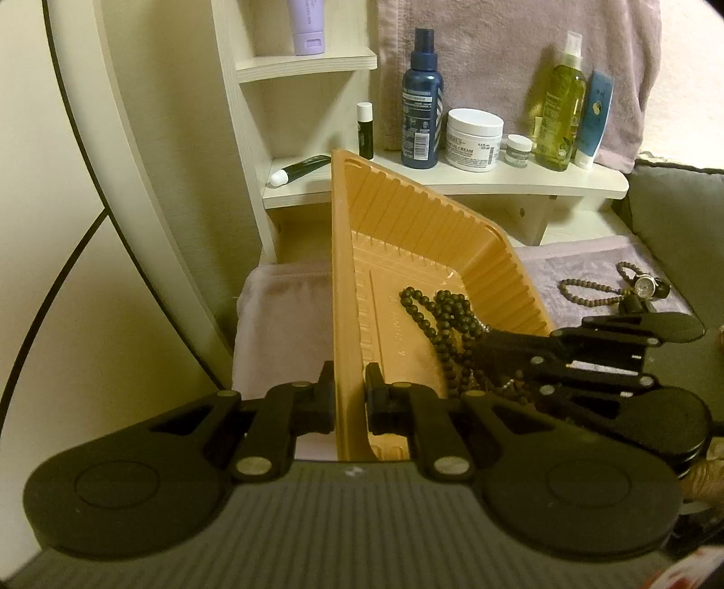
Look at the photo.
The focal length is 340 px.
Which is farther from the spot the photo was taken from, point column 425, row 380 or point column 111, row 312?
A) point column 425, row 380 B) point column 111, row 312
B)
I want to know how far point column 521, row 133 is from the camera.
A) 0.263 m B) 0.529 m C) 0.373 m
C)
How far away from the viewer does point column 508, row 47 sit?
A) 0.286 m B) 0.152 m C) 0.539 m
A)
What depth would a depth sensor at the camera report for point column 623, row 339?
A) 0.557 m B) 0.073 m C) 0.144 m D) 0.283 m
C)
